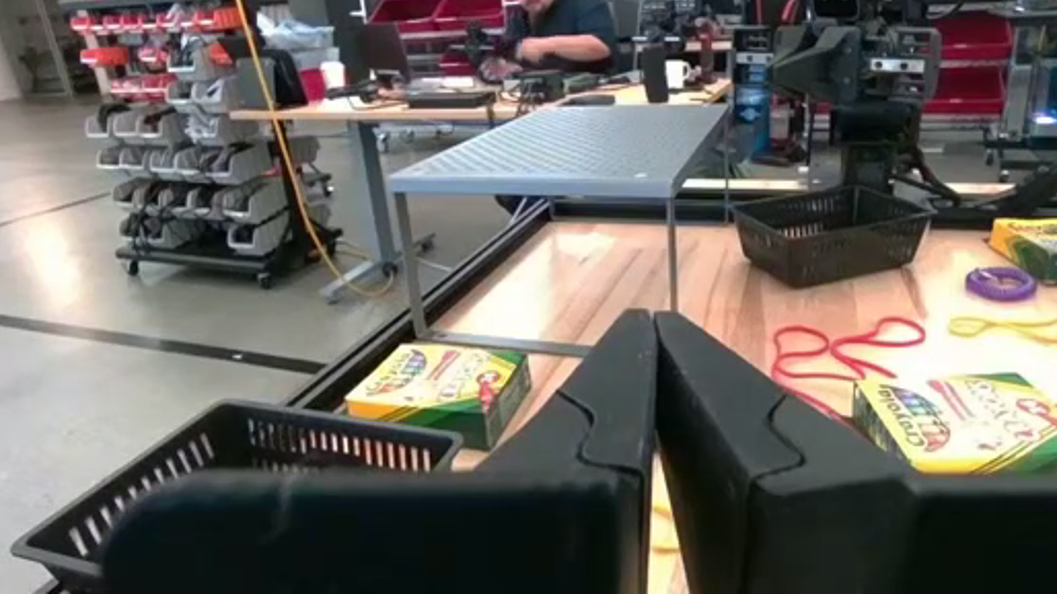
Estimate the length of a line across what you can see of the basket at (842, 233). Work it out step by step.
Actual span ≈ 16.9 cm
Edges: (744, 249), (930, 218)
Span in the image = √((930 − 744)² + (249 − 218)²) = 189 px
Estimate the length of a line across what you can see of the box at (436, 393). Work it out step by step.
Actual span ≈ 10.3 cm
Edges: (357, 386), (519, 402)
Span in the image = √((519 − 357)² + (402 − 386)²) = 163 px
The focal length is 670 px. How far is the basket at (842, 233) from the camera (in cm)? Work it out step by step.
Depth = focal length × actual span / span in the image = 670 × 16.9 / 189 = 59.9 cm
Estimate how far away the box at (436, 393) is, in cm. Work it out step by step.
Depth = focal length × actual span / span in the image = 670 × 10.3 / 163 = 42.3 cm
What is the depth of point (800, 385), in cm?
44.2
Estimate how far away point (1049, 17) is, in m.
3.04
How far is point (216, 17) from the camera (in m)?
2.43
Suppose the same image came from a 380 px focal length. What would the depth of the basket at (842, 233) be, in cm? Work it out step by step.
Depth = focal length × actual span / span in the image = 380 × 16.9 / 189 = 34.0 cm
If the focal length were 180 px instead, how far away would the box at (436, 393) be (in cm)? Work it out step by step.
Depth = focal length × actual span / span in the image = 180 × 10.3 / 163 = 11.4 cm
